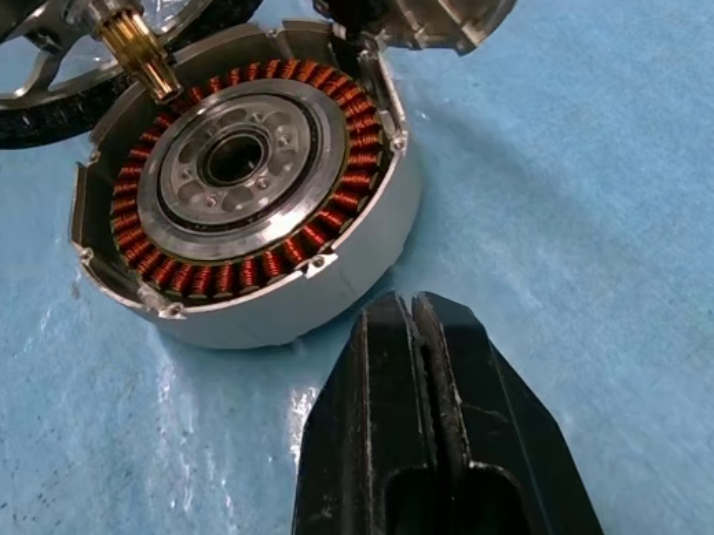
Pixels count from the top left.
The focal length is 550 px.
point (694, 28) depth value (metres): 0.161
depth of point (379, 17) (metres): 0.130
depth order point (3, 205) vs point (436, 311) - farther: point (3, 205)
